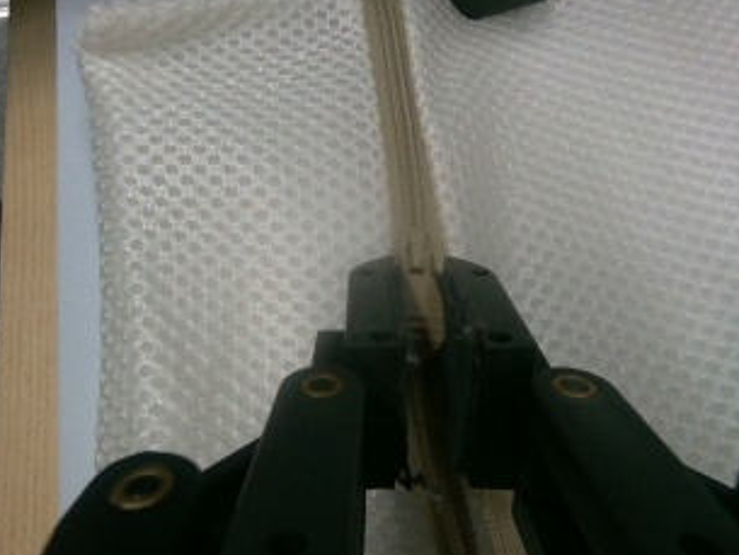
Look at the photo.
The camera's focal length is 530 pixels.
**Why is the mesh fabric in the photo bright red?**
The mesh fabric isn't red; it's white.

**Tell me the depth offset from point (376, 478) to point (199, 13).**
How much farther point (199, 13) is than point (376, 478) from the camera: 2.8 in.

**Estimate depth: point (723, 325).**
The distance between the lens and point (723, 325) is 4.6 in.

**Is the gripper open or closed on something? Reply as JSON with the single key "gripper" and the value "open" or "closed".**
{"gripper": "closed"}

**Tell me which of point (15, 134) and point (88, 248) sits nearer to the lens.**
In the depth comparison of point (15, 134) and point (88, 248), the closer one is point (88, 248).

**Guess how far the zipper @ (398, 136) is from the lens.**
Seen from the camera, the zipper @ (398, 136) lies at a depth of 4.7 in.

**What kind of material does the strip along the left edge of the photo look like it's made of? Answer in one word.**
Wood

